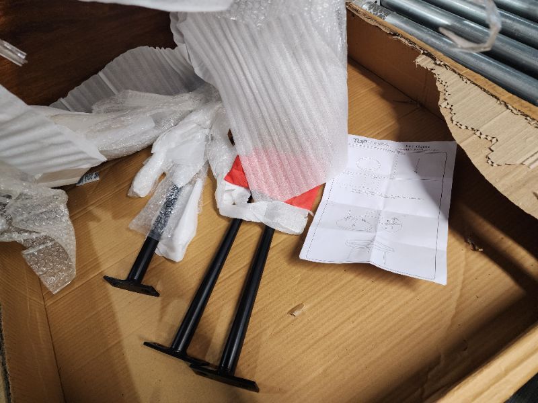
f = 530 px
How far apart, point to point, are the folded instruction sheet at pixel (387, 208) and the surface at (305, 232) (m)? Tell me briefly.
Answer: ~0.16 m
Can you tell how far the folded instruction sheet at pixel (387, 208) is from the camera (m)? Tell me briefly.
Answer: 1.00 m.
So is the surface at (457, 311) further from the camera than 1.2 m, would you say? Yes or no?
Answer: no
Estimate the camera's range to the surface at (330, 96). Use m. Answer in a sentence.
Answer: The depth is 0.96 m.
